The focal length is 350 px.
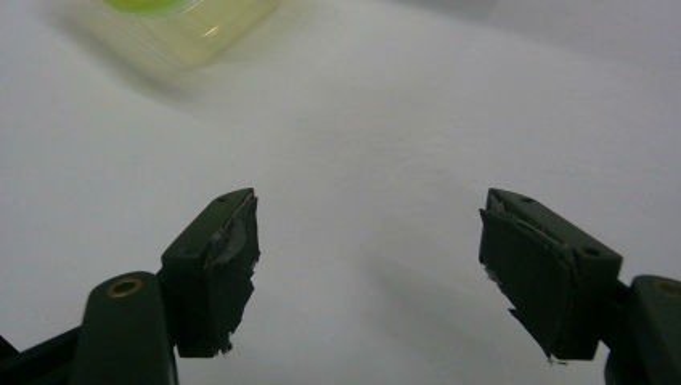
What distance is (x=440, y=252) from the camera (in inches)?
5.79

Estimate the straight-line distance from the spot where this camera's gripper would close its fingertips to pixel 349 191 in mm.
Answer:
51

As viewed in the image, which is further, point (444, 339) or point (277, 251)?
point (277, 251)

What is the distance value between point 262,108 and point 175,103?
51 millimetres

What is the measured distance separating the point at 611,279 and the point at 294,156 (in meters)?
0.136

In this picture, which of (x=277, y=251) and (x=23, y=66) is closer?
(x=277, y=251)

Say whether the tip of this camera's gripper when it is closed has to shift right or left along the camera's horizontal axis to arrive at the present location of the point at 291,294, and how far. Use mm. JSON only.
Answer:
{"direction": "left", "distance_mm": 29}

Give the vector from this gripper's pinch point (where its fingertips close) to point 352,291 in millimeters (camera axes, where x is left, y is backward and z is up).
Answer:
(4, -31, -34)

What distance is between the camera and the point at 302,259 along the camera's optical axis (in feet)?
0.495

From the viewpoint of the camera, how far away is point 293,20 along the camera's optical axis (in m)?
0.217

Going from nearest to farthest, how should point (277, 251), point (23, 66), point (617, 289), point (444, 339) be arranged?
1. point (617, 289)
2. point (444, 339)
3. point (277, 251)
4. point (23, 66)

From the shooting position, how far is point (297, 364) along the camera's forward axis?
133mm

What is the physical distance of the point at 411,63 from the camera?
0.194 metres

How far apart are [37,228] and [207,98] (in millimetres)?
104

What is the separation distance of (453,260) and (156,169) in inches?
5.90

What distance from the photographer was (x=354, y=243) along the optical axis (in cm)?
15.2

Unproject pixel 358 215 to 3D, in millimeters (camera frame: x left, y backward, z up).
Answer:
(-9, -157, -11)

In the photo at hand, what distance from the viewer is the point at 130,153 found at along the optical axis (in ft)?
0.601

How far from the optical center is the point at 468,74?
18.7cm

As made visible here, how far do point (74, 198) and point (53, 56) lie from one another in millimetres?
113

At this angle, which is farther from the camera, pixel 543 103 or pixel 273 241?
pixel 543 103

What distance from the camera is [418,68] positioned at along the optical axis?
0.630 ft

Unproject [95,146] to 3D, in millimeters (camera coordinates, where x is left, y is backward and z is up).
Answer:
(132, -187, 24)

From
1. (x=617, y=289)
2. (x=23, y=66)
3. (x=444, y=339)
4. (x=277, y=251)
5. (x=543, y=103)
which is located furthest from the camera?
(x=23, y=66)

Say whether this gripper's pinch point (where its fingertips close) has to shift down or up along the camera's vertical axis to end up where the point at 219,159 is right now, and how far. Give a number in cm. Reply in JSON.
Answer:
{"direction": "up", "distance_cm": 2.3}

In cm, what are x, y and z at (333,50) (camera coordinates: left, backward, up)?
(0.4, -20.3, 8.3)

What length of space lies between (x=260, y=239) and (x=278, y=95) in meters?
0.083
